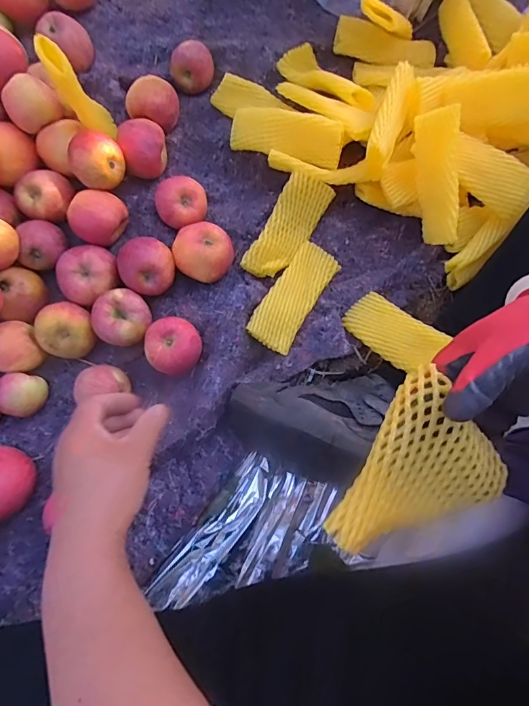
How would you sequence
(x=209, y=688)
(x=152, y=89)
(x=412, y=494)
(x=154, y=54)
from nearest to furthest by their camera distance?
(x=412, y=494) → (x=209, y=688) → (x=152, y=89) → (x=154, y=54)

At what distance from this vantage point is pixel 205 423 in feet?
1.80

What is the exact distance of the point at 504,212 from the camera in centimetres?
55.4

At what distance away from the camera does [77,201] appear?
548mm

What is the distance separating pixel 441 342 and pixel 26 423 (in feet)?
1.74

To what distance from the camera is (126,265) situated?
0.55 m

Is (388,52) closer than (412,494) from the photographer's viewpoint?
No

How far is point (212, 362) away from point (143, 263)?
5.86 inches

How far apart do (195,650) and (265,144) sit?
58.7 cm

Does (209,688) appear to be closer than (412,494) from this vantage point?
No

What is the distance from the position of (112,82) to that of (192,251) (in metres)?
0.28

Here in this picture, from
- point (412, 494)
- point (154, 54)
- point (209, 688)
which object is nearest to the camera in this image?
point (412, 494)

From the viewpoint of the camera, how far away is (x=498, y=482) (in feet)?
1.09

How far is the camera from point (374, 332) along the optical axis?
0.55m

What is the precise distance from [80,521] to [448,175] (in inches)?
20.21

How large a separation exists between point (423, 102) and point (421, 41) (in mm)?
211

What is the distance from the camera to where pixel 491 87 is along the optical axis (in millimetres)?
514

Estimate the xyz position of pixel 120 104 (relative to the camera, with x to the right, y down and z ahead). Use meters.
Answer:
(-0.205, -0.353, 0.622)

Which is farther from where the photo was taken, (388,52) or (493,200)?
(388,52)

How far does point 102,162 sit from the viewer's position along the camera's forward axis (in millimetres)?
544

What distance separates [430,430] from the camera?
302 mm

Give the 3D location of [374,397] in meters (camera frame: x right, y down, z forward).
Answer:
(0.127, 0.051, 0.505)

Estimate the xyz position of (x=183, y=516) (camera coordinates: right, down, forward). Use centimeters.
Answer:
(-10.0, 20.2, 54.0)
